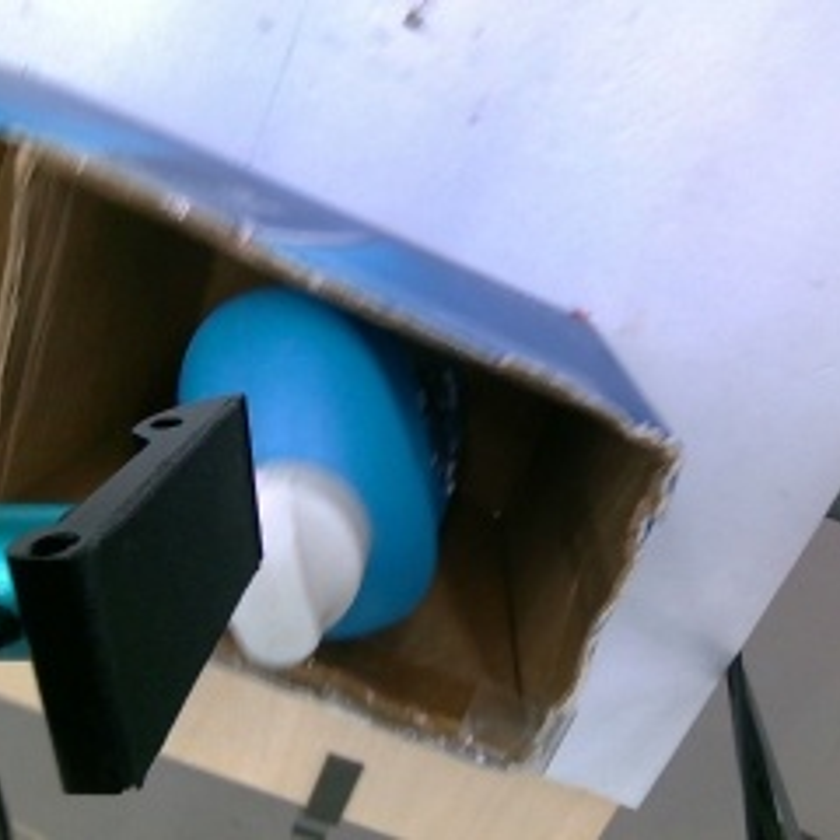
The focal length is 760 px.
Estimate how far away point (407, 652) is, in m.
0.216
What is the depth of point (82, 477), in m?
0.228
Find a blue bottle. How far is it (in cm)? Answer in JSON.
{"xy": [320, 449], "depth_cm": 15.7}
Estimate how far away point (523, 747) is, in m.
0.189
